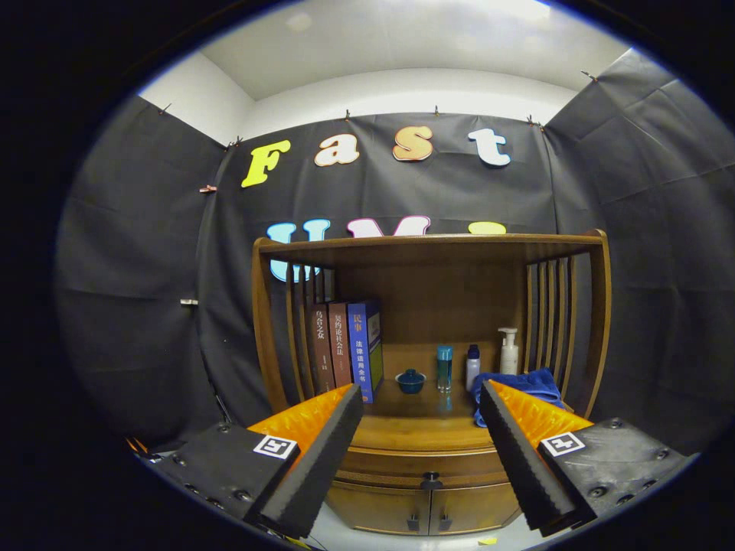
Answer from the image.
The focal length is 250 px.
Pick the farther one: the pump bottle at (509, 350) or the countertop at (423, 430).

the pump bottle

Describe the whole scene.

A wooden cabinet with an open shelf stands in front of dark sheets hung on the walls, with large colorful letters above it. On the shelf are some upright books, a small lidded container, several bottles and a blue cloth. Two gripper fingers with orange parts and black-and-white markers reach in from the bottom of the view.

Judging from the image, how far is the small blue lidded cup at (410, 380) from the blue cloth at (530, 385)?

approx. 282 millimeters

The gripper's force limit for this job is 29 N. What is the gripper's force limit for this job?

The force limit for this job is 29 N.

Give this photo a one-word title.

Shelf

The countertop at (423, 430) to the spot at pixel (358, 332), how far?

approx. 275 millimeters

For this image, is the camera closer to the wooden cabinet at (430, 306) or not, when compared with the white bottle at (472, 366)? Yes or no?

no

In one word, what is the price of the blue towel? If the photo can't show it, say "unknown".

Unknown

